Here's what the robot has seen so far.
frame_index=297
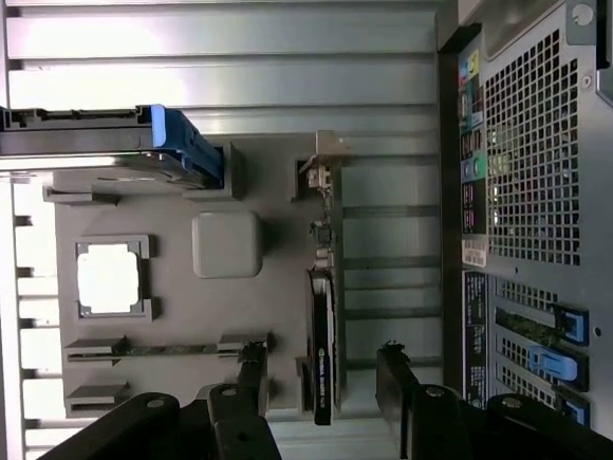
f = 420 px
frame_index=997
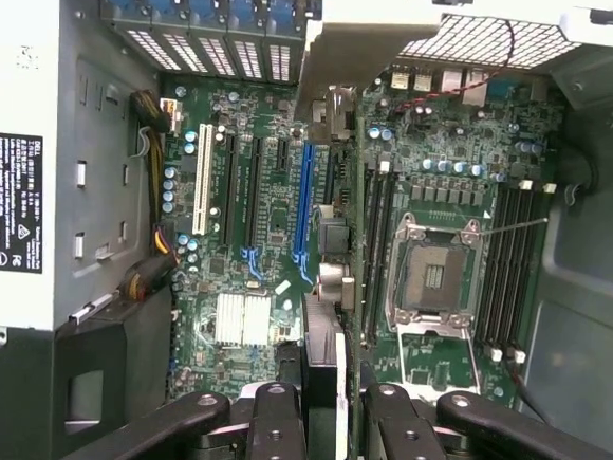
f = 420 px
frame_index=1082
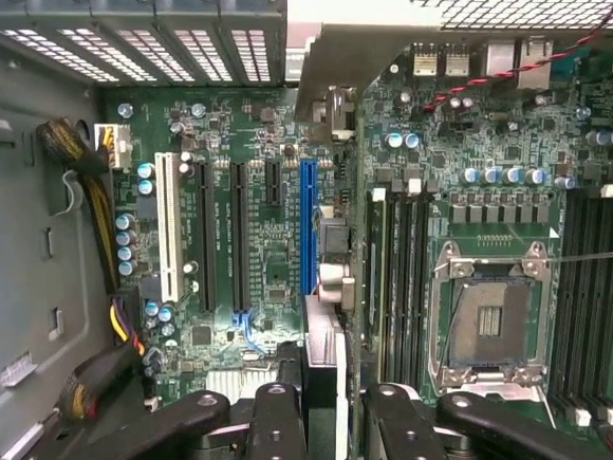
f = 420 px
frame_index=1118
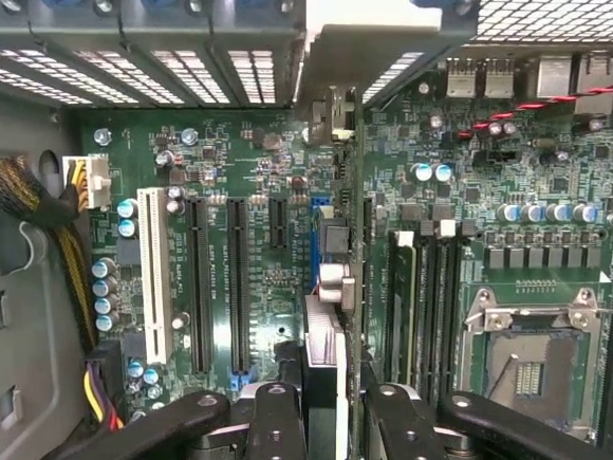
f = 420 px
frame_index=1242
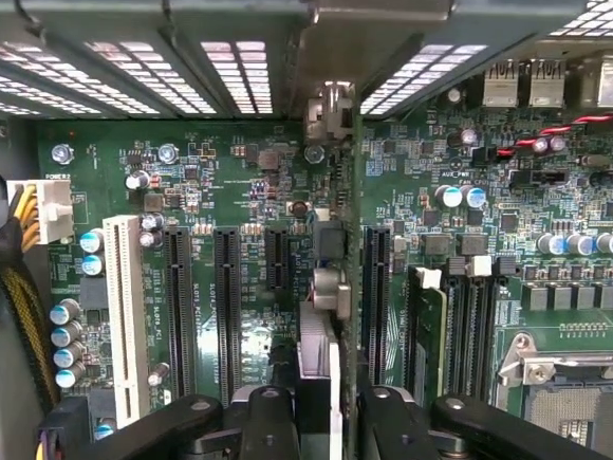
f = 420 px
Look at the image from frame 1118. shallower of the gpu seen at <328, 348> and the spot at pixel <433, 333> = the gpu seen at <328, 348>
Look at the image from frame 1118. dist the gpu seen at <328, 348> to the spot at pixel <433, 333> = 4.6 in
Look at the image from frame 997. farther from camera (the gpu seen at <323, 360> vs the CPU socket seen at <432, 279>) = the CPU socket
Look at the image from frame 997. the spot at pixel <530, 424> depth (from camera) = 3.6 in
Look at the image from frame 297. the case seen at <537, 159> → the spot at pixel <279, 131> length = 7.1 in
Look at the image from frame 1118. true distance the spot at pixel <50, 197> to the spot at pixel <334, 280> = 4.1 in
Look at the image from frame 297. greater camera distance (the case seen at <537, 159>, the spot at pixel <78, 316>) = the spot at pixel <78, 316>
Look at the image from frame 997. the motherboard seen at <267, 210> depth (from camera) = 13.4 in
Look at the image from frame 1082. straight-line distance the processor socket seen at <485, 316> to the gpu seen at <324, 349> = 7.2 in
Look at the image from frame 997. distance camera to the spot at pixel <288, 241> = 13.6 in
